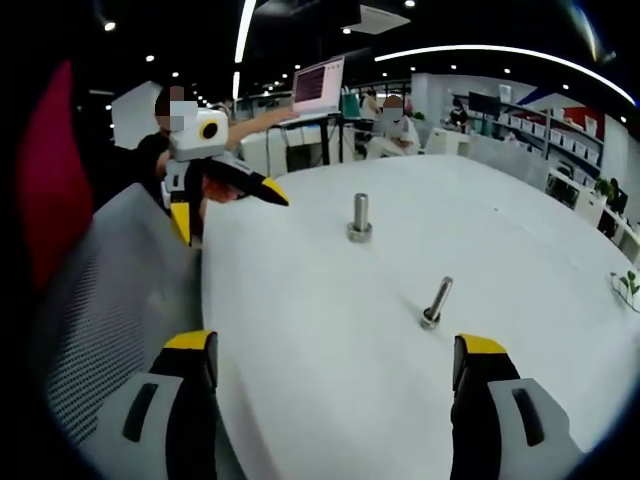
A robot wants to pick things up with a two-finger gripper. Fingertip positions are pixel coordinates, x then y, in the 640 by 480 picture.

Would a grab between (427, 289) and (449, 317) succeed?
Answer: Yes

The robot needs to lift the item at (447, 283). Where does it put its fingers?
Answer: [[419, 292], [457, 312]]

